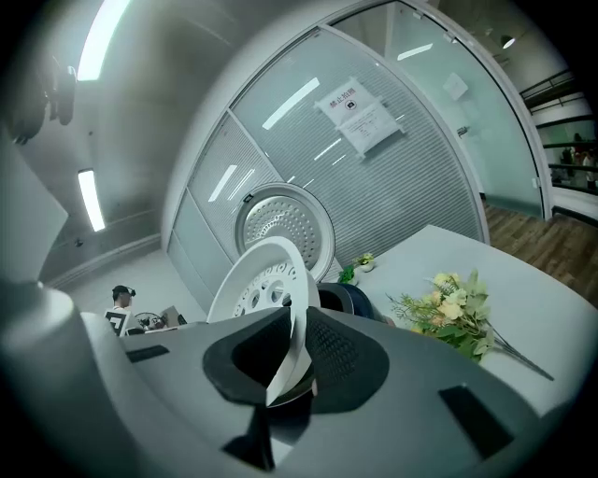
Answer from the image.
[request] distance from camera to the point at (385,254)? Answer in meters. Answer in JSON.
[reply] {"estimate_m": 0.628}
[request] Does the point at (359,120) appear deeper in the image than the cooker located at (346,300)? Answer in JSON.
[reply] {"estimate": true}
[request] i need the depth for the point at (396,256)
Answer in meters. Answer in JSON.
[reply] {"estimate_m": 0.548}
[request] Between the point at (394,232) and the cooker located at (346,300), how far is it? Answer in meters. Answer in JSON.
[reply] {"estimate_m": 0.865}
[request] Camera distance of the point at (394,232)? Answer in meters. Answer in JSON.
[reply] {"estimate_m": 0.827}
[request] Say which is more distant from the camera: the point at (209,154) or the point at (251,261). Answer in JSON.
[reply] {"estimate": "point at (209,154)"}
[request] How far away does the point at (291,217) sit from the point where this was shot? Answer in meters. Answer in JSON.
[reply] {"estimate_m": 0.314}
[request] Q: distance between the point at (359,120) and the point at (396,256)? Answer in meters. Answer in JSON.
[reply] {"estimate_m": 0.810}
